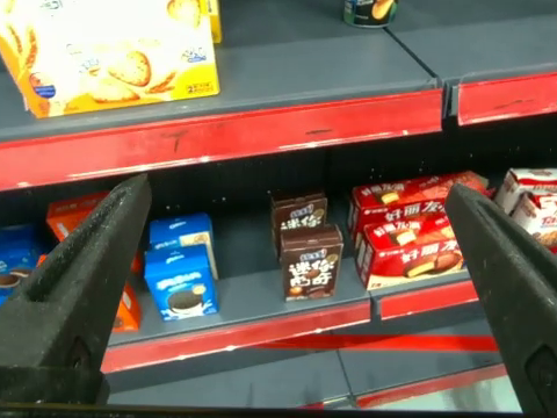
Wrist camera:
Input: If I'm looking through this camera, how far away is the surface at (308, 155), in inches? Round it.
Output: 31
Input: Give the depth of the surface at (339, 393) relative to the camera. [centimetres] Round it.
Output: 94
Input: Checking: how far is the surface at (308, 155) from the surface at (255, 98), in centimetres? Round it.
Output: 44
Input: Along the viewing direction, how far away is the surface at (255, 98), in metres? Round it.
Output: 0.36
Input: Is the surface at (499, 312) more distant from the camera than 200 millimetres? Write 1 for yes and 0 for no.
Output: 0
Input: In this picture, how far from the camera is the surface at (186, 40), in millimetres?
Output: 324
